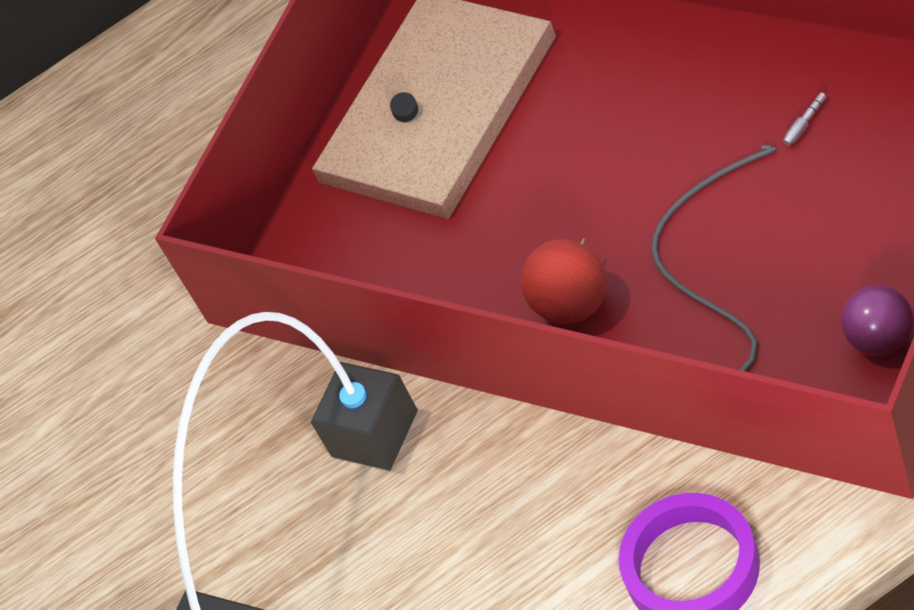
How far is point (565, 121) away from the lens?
2.076m

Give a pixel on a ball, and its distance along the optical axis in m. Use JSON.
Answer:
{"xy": [877, 320], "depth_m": 1.832}

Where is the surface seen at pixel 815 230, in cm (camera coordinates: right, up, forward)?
(27.5, 5.7, 194.9)

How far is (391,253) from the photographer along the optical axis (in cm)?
204.7

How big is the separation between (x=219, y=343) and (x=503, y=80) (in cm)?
43.7

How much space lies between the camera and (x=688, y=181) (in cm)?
200.7

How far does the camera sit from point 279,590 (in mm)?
1900

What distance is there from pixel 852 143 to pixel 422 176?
346 mm

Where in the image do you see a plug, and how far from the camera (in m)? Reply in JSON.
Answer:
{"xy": [802, 121], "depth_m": 1.998}

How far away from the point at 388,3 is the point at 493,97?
0.574 feet

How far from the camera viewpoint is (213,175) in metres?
2.014

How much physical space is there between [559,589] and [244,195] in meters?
0.446

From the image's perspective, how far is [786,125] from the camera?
2.012 m

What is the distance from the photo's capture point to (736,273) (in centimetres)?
194.6

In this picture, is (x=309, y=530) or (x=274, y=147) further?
(x=274, y=147)

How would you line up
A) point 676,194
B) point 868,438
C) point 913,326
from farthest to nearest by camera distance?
point 676,194, point 913,326, point 868,438

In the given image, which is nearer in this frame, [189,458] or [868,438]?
[868,438]

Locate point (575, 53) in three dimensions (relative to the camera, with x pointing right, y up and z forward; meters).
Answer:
(0.098, 0.210, 2.114)

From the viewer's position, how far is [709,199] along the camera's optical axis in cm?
199.2
